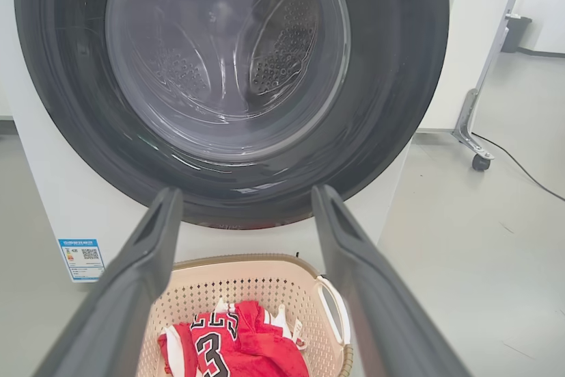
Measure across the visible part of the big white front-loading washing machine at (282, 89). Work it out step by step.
True span ~ 51.8 cm
Edge pixels: (6, 89), (434, 89)
Span in the image = 434 - 6 = 428 px
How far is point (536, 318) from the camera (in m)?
0.623
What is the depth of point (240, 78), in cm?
48.4
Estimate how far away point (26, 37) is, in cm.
37.9
